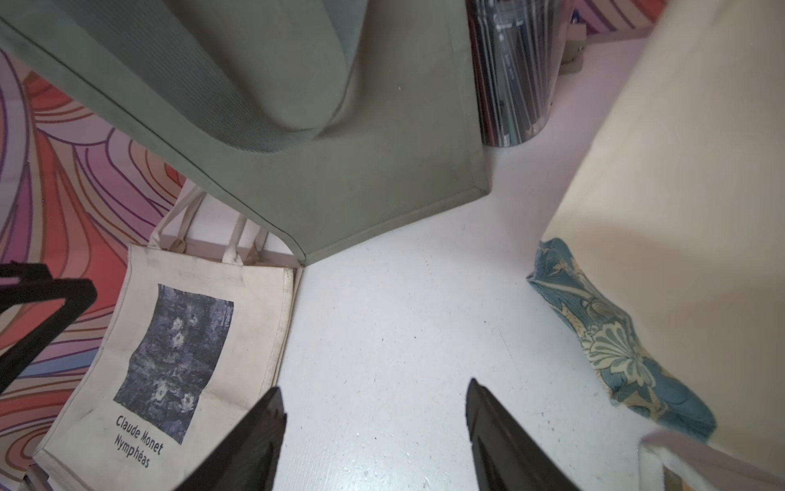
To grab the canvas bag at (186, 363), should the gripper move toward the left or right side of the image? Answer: left
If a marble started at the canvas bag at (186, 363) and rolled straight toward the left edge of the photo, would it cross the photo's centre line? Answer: no
